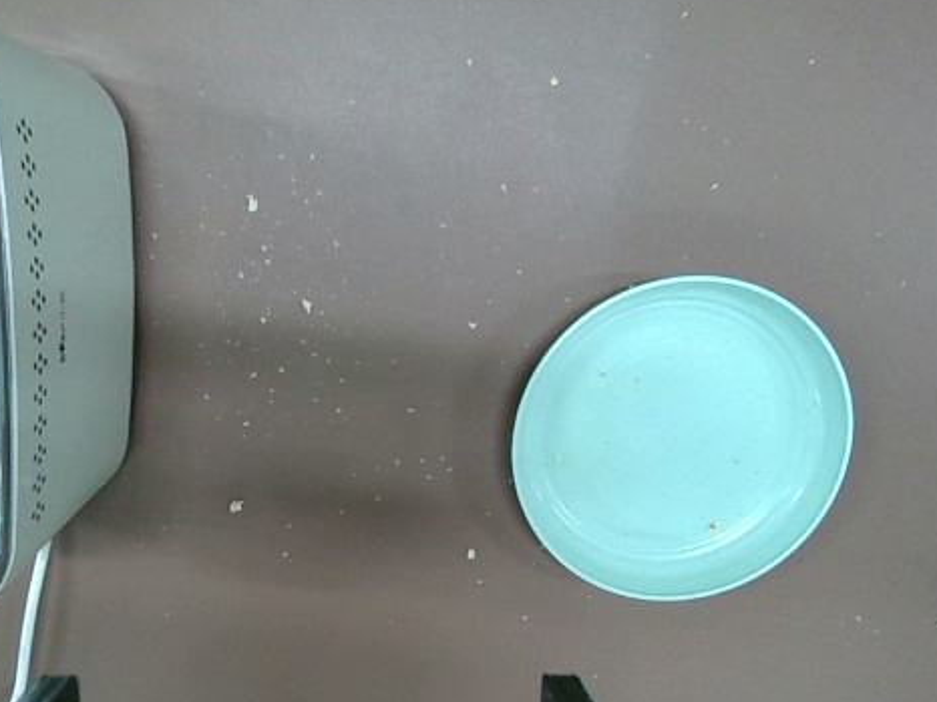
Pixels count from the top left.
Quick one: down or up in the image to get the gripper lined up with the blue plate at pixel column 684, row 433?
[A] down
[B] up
B
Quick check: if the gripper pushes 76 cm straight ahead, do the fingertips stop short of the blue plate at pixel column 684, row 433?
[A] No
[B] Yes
A
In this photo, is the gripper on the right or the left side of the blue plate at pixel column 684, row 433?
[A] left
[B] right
A
